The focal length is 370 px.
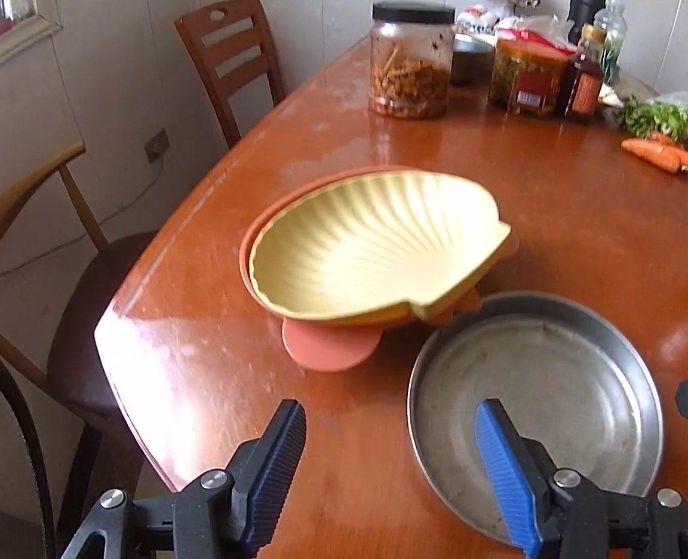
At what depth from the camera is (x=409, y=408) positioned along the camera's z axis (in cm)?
15.0

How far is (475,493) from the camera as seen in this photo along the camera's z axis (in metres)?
0.135

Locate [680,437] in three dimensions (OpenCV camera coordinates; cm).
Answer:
(19.8, 9.1, 13.3)

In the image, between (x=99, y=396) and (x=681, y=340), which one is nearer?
(x=681, y=340)

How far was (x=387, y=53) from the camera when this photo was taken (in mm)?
344

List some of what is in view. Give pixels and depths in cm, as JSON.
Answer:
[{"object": "steel plate", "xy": [535, 397], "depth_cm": 16.5}]

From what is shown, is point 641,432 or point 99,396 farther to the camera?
point 99,396

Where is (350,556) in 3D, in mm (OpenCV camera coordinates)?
(-1, 119, 125)

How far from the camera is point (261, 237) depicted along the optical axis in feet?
0.733

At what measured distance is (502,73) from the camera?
396 mm

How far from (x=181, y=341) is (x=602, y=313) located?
273mm

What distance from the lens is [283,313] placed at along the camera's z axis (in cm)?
16.6

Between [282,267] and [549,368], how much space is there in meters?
0.166

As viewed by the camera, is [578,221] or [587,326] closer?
[587,326]

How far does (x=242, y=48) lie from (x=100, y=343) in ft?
3.615

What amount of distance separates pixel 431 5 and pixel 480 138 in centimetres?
17.5

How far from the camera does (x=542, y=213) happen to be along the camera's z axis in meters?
0.271

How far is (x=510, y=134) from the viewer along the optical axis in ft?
1.221
